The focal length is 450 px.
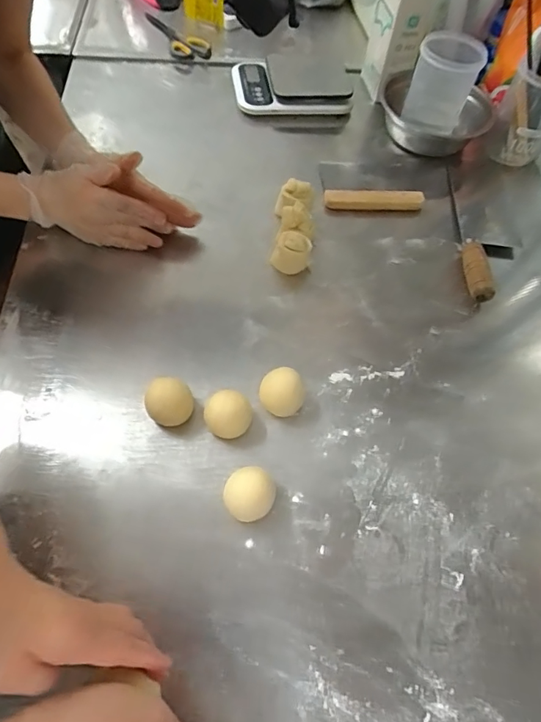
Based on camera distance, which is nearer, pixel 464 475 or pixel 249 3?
pixel 249 3

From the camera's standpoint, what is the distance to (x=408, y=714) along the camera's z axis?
1.201 feet

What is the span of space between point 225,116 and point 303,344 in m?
0.482

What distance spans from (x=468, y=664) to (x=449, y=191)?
67.7 cm

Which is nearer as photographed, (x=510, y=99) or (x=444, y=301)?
(x=444, y=301)

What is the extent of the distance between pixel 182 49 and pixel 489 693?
1.035 metres

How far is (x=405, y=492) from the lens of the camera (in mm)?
457

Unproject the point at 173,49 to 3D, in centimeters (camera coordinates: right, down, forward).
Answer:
(-18.4, -58.7, 84.5)

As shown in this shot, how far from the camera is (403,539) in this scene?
43.5 cm

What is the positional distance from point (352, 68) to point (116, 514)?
34.07 inches

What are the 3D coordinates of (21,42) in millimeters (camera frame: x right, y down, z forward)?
(-323, -412, 579)

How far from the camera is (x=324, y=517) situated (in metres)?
0.442

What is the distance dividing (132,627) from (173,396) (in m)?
0.200

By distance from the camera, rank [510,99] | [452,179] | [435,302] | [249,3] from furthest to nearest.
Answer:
[452,179]
[510,99]
[435,302]
[249,3]

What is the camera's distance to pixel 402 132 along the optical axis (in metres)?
0.699

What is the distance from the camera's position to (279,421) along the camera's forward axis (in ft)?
1.625

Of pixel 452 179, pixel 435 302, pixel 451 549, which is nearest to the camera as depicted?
pixel 451 549

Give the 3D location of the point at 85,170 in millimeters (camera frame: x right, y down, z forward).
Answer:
(-228, -234, 550)

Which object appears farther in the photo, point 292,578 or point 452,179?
point 452,179

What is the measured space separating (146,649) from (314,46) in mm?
959

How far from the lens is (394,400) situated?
0.511 metres

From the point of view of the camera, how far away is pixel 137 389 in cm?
50.4

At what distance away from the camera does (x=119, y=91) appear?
79.8 cm
